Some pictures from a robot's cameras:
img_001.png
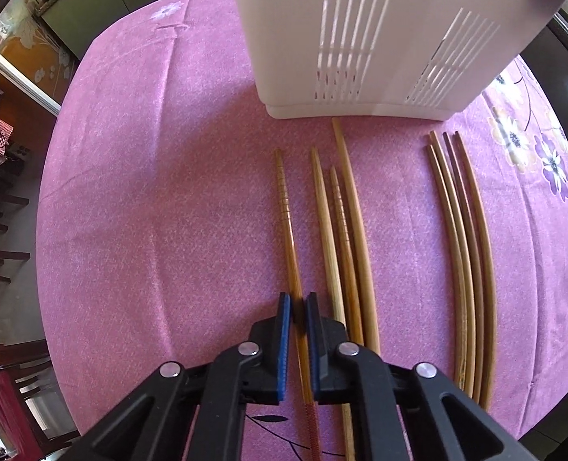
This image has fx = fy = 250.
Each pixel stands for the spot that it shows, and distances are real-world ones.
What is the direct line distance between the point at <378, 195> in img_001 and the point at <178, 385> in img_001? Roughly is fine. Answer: 132 millimeters.
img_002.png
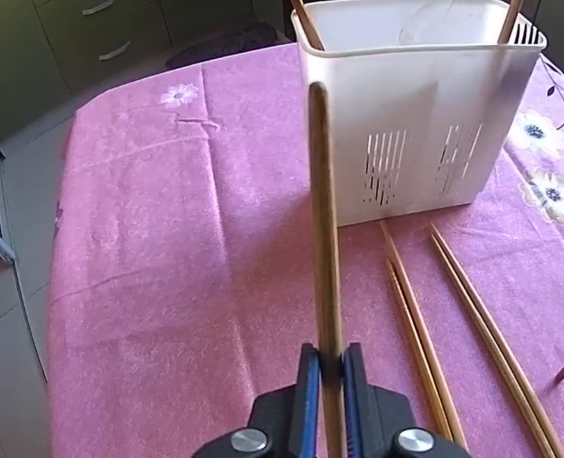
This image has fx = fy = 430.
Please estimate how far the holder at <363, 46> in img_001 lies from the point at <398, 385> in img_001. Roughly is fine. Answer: 130 millimeters.
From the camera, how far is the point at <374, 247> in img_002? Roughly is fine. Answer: 315 millimeters.
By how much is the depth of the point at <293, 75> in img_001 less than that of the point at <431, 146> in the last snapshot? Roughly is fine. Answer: 158 millimeters.
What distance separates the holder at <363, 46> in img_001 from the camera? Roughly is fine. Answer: 81 millimeters.
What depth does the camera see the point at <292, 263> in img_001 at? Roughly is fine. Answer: 130 millimeters.
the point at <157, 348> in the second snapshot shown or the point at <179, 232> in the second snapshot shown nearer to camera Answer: The point at <157, 348> in the second snapshot shown.
